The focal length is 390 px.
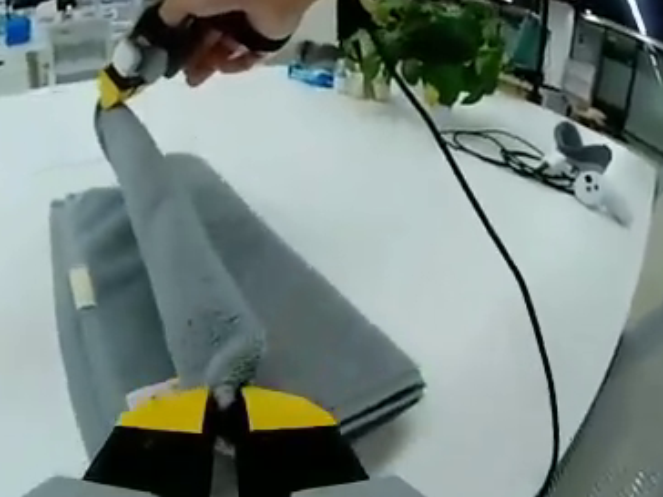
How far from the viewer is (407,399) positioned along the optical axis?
20.7cm

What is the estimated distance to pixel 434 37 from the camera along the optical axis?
27.44 inches

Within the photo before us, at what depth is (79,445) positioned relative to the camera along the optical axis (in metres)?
0.157

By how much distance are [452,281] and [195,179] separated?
278 mm

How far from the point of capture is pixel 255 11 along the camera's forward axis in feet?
0.721

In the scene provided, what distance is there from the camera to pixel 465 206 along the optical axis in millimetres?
490

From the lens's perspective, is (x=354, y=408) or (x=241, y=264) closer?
(x=354, y=408)

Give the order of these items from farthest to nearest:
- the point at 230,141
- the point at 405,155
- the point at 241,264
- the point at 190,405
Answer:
the point at 405,155 → the point at 230,141 → the point at 241,264 → the point at 190,405

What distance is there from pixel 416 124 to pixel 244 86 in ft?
1.427

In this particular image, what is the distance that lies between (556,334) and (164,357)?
32.4 cm

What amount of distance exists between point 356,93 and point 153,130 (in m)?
0.550

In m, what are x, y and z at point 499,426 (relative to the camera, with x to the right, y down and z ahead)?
(0.118, 0.118, 0.222)

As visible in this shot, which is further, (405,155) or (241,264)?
(405,155)

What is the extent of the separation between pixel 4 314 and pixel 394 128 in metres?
0.714

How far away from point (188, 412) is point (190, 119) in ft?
2.084

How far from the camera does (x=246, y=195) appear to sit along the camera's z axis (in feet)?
1.371

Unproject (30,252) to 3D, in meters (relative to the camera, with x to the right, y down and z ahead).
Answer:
(-0.264, 0.009, 0.268)

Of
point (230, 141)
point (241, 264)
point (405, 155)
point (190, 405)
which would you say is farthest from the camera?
point (405, 155)

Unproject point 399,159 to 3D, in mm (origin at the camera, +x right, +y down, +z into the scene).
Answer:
(111, -137, 593)

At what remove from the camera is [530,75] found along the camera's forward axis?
1682 millimetres

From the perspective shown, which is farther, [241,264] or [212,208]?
[212,208]

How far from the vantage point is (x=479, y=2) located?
0.692 metres

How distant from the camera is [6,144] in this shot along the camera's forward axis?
444mm
